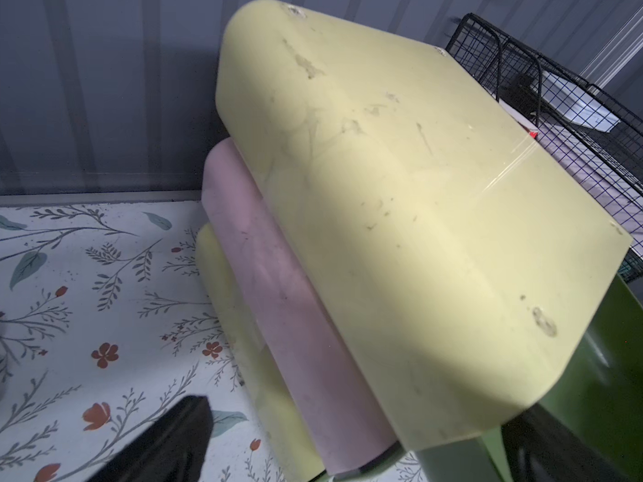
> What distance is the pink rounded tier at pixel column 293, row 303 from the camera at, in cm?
16.3 centimeters.
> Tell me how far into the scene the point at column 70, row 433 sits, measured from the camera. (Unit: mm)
220 millimeters.
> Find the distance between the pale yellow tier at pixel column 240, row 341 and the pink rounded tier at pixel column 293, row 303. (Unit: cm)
9.1 centimeters.
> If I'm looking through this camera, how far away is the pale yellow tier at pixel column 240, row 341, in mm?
233 millimeters.
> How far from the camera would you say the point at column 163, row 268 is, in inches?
12.0 inches.
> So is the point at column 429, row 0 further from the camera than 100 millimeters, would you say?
Yes.
